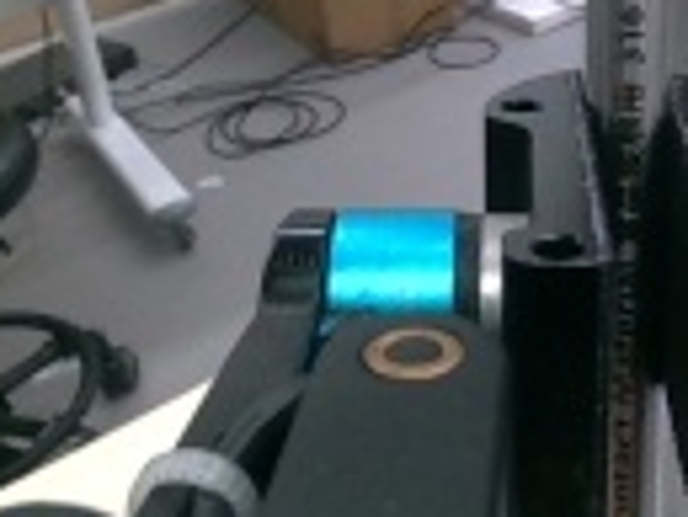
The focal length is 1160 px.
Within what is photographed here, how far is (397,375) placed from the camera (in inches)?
2.79

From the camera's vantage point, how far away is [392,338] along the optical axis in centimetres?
7.5

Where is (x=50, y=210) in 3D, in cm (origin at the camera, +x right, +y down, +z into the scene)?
(-46.6, -8.4, 196.5)

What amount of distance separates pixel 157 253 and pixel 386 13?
2.430 feet

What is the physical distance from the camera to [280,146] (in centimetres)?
204.2

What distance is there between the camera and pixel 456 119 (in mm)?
2020

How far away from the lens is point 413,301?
86mm

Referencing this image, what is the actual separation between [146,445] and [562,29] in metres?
1.928

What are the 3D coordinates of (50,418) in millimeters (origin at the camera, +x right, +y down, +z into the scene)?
(-347, 189, 1499)

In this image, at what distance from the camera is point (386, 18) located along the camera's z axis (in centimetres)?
226.9

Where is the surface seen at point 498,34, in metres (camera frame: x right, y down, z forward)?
(0.313, -0.450, 2.281)

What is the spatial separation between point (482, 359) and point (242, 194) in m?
1.862

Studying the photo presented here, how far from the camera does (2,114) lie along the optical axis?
1.239 m

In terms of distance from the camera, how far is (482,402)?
0.068 metres

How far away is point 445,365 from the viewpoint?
0.235ft
